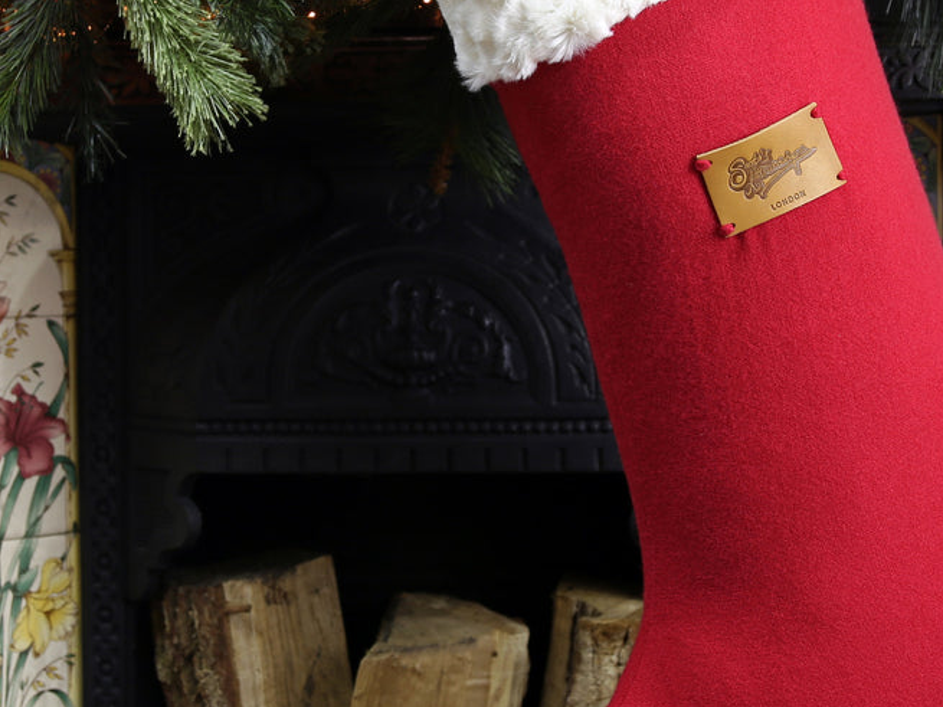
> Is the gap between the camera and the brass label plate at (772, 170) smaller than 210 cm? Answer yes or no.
Yes
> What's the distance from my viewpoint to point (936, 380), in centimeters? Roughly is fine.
Approx. 97 cm
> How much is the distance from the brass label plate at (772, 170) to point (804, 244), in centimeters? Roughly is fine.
Approx. 4 cm
